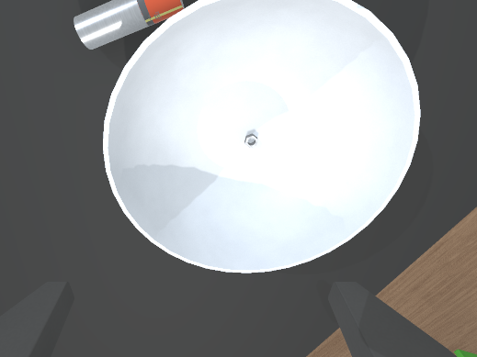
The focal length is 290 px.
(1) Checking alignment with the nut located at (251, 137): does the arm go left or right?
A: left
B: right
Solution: B
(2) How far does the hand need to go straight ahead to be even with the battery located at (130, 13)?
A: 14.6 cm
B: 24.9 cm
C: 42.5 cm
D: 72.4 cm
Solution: A
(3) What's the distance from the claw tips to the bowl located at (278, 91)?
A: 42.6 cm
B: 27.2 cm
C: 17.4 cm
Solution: C
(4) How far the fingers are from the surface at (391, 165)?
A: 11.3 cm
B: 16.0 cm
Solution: B
